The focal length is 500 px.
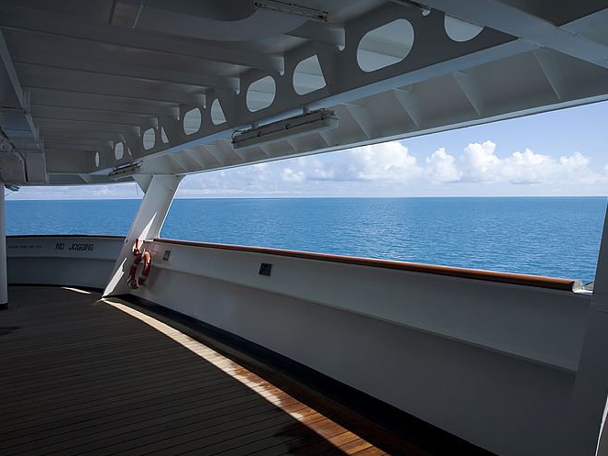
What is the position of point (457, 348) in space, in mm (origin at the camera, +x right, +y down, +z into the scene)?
(1021, 800, 3235)

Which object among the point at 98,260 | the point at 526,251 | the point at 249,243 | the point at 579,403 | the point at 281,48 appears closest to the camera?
the point at 579,403

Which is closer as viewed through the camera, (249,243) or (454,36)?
(454,36)

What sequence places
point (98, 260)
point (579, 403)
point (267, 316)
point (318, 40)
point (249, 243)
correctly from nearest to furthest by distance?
point (579, 403) → point (318, 40) → point (267, 316) → point (98, 260) → point (249, 243)

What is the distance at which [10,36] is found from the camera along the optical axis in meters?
3.45

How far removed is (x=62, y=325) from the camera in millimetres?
6664

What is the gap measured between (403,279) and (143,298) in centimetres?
574

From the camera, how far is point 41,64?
3898 millimetres

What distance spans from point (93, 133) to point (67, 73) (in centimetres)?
342

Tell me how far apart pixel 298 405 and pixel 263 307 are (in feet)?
6.11

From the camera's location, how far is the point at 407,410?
11.5 feet

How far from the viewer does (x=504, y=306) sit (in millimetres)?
2889

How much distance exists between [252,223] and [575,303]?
6836cm

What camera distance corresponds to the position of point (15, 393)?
415cm

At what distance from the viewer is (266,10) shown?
2249 mm

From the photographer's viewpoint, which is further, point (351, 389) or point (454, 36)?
point (351, 389)

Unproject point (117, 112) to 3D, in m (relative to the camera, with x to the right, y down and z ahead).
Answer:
(-2.11, -1.31, 5.90)

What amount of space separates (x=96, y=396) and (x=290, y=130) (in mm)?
2589

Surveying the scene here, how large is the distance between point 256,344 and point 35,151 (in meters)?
3.76

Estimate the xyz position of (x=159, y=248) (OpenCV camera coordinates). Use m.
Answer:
(-2.30, 0.33, 8.17)

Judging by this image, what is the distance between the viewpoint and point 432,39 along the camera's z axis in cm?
239

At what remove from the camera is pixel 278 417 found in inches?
136

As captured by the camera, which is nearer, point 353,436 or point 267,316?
point 353,436
